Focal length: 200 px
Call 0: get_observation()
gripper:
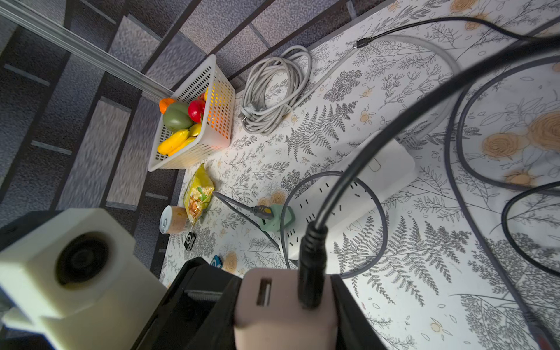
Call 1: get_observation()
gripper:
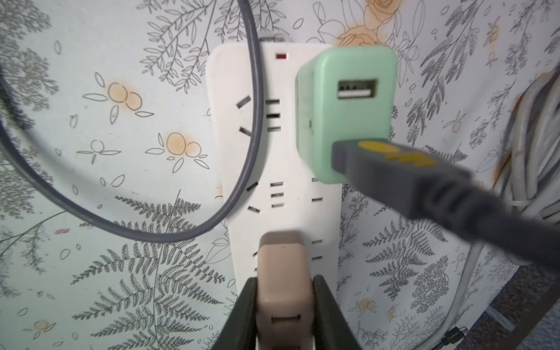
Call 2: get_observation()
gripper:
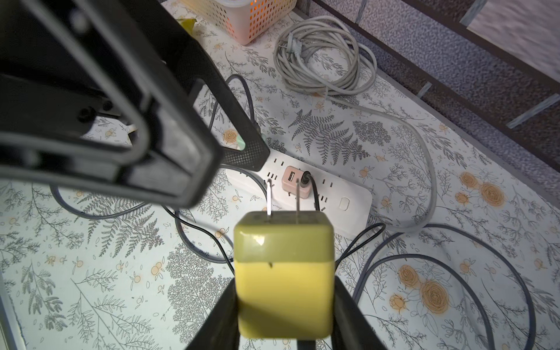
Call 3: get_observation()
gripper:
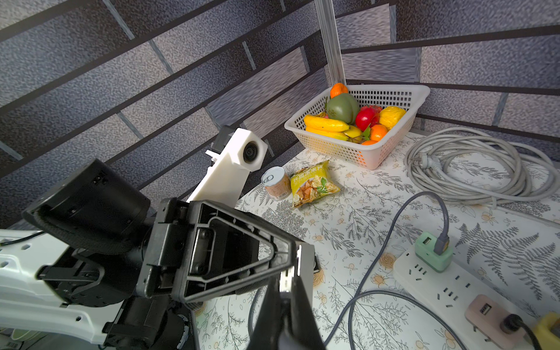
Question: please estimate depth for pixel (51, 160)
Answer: 43.7 centimeters, roughly.

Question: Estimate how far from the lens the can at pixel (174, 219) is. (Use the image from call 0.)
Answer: Looks like 55.2 centimeters.

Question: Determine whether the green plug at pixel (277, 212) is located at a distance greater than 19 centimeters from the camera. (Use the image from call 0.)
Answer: yes

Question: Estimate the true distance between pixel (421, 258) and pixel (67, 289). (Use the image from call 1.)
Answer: Just about 30.2 centimeters.

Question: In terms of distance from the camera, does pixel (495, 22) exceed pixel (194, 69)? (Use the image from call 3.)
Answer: no

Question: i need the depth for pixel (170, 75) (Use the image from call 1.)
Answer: It's roughly 11.2 centimeters from the lens.

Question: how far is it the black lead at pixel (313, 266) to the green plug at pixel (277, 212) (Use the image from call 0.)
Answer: Looks like 22.5 centimeters.

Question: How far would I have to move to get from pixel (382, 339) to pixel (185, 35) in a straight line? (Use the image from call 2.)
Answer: That's roughly 36.7 centimeters.

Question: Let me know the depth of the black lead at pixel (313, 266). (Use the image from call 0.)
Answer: I'd say 6.9 centimeters.

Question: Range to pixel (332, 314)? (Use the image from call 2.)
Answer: Close to 8.1 centimeters.

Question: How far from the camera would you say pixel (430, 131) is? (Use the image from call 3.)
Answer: Estimated at 56.4 centimeters.

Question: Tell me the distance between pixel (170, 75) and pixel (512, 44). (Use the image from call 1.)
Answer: Straight line: 25.2 centimeters.

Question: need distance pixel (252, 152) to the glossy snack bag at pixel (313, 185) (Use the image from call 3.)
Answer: Estimated: 33.5 centimeters.

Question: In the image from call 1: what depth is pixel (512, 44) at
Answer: Close to 15.3 centimeters.

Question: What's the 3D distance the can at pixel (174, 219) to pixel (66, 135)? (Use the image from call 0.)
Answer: 36.7 centimeters

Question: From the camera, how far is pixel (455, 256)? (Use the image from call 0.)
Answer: 21.4 centimeters, roughly.

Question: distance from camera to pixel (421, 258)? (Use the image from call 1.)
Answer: Close to 20.5 centimeters.

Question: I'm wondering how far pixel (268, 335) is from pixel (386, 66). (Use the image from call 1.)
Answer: Best guess: 9.3 centimeters.

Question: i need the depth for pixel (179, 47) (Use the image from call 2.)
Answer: The camera is 11.3 centimeters from pixel (179, 47).

